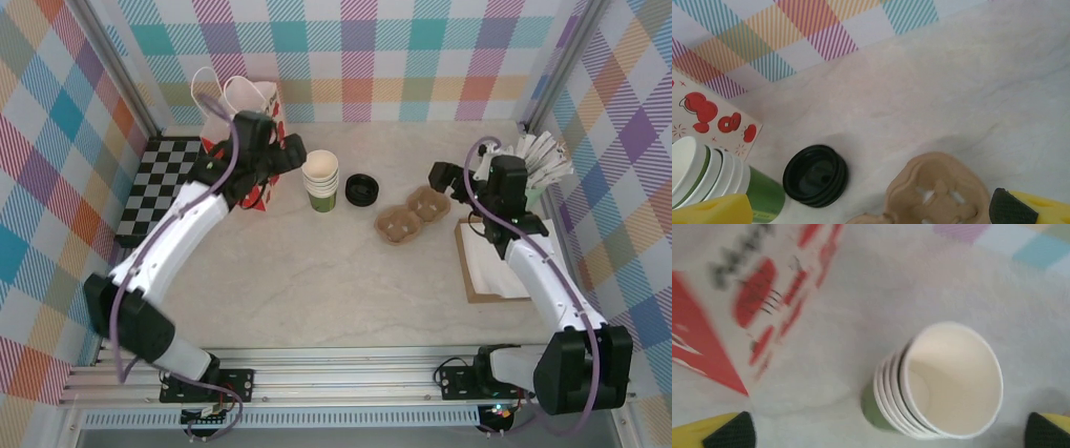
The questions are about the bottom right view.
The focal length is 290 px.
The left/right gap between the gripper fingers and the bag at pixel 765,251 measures 6.7 cm to the left.
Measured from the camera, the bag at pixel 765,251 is 15.8 cm away.
